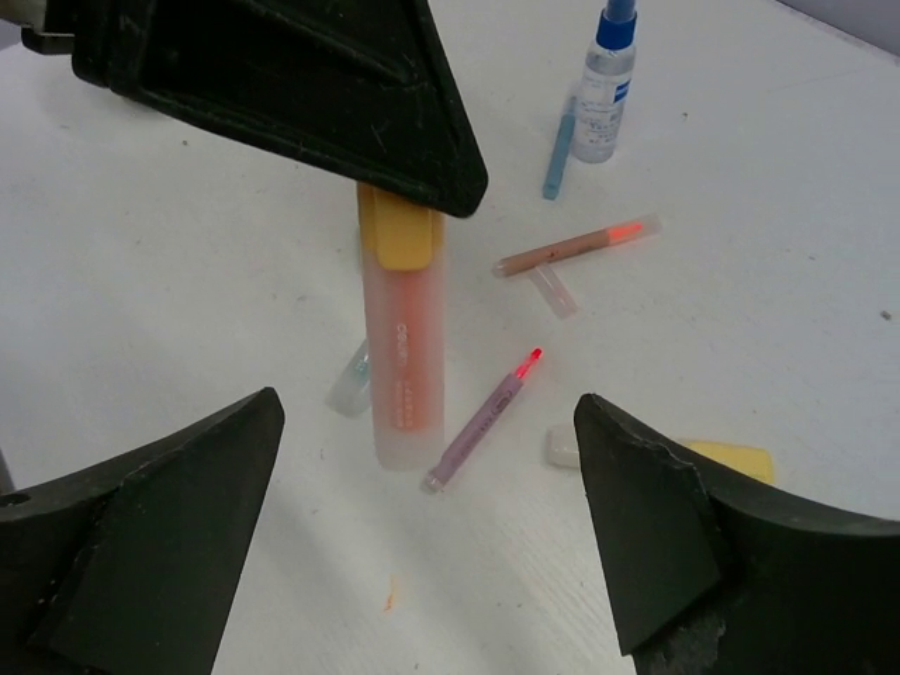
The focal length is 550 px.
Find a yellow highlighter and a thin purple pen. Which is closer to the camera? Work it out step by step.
Yellow highlighter: at (401, 232), depth ≈ 14.5 cm
Thin purple pen: at (480, 425), depth ≈ 31.7 cm
Compare the depths: 14.5 < 31.7
Closer to the camera: yellow highlighter
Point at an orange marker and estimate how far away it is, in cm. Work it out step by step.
Position in the image: (644, 225)
Edges: (493, 271), (659, 221)
Apparent size = √((659 - 493)² + (271 - 221)²) = 173 px
Real size ≈ 12.3 cm
Depth = focal length · real size / apparent size = 550 · 12.3 / 173 = 39.1 cm
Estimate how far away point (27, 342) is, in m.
0.375
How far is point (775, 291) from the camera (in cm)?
35.4
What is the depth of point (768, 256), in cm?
36.7
